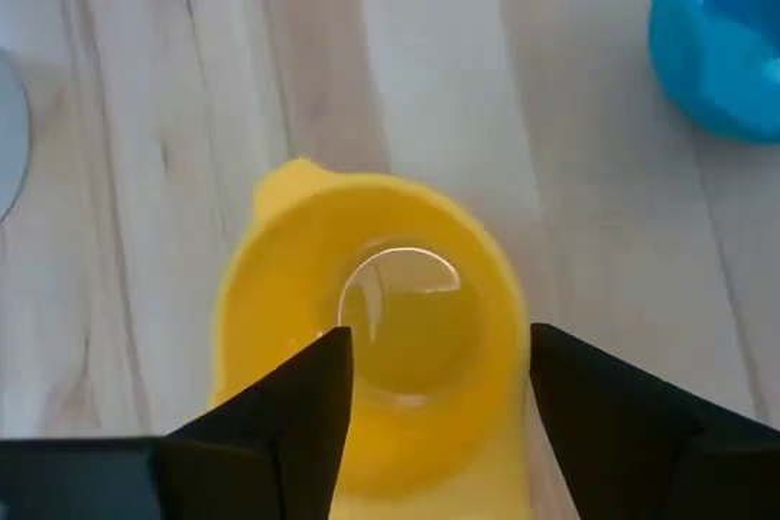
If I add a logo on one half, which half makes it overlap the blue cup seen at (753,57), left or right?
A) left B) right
B
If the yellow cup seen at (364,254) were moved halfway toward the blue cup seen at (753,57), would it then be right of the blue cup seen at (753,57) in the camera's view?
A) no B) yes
A
